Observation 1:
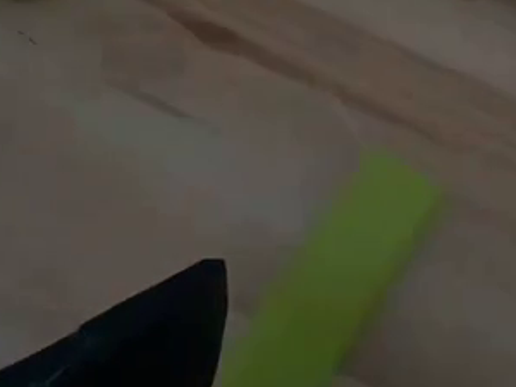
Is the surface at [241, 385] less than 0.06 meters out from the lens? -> nope
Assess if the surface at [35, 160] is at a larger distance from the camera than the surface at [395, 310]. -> yep
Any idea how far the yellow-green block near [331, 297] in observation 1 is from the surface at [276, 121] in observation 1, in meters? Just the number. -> 0.056
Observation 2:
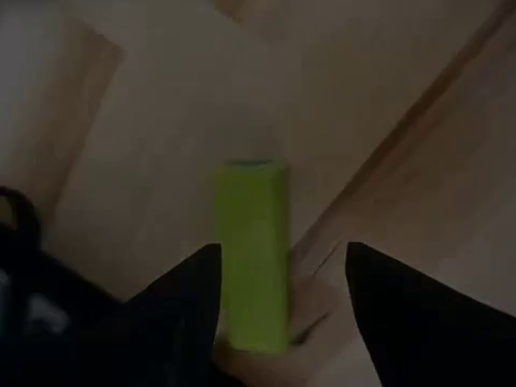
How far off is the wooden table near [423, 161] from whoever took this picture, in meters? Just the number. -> 0.122
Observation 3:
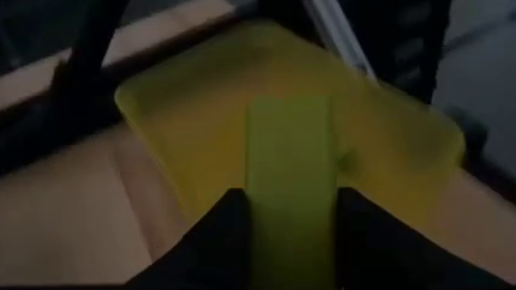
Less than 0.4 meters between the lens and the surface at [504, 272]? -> yep
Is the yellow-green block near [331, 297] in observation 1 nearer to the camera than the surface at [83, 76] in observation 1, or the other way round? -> yellow-green block near [331, 297] in observation 1
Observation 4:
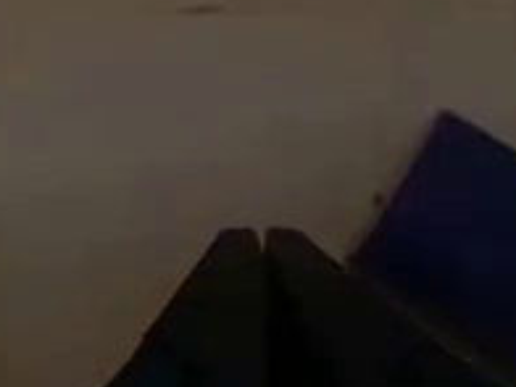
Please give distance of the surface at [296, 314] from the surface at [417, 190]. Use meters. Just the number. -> 0.041
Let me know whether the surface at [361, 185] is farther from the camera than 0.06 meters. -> yep
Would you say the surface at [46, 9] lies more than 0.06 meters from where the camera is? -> yep
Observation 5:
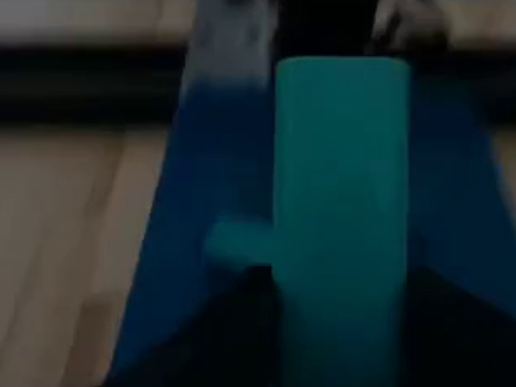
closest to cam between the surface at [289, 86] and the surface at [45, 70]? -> surface at [289, 86]
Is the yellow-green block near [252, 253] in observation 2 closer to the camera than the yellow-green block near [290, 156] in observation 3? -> nope
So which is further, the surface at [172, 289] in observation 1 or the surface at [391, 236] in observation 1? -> surface at [391, 236] in observation 1
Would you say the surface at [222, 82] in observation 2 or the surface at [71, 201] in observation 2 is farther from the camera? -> surface at [71, 201] in observation 2
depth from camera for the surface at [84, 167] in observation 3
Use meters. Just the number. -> 0.311
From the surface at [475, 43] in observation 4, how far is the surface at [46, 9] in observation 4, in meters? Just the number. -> 0.069
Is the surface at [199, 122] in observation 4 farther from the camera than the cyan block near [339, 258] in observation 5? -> yep
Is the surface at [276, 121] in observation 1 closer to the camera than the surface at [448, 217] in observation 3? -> yep
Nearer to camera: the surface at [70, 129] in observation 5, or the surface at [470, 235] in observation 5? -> surface at [470, 235] in observation 5
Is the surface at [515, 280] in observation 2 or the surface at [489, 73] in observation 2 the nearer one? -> surface at [489, 73] in observation 2
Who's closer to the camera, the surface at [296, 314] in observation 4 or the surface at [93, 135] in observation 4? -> surface at [296, 314] in observation 4
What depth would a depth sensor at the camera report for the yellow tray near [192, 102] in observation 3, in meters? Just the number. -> 0.268
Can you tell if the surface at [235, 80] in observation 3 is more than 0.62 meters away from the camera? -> nope
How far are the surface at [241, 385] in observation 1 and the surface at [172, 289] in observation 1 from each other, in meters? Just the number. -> 0.053
